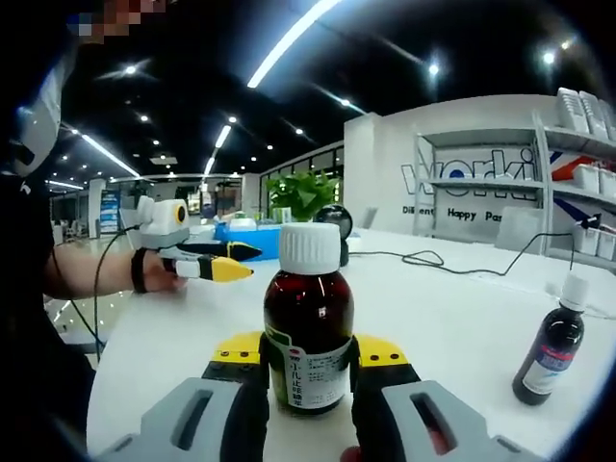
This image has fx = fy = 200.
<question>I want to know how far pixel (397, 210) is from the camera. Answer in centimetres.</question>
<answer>Around 293.3 centimetres.</answer>
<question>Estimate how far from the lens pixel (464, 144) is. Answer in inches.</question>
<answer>Around 72.7 inches.</answer>
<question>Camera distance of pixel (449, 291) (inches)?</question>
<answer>Around 11.3 inches.</answer>
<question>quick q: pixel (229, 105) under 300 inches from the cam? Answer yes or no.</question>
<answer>Yes.</answer>
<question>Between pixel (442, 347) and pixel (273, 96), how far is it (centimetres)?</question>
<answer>Around 366.6 centimetres.</answer>
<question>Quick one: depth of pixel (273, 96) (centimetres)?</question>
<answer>Around 274.9 centimetres.</answer>
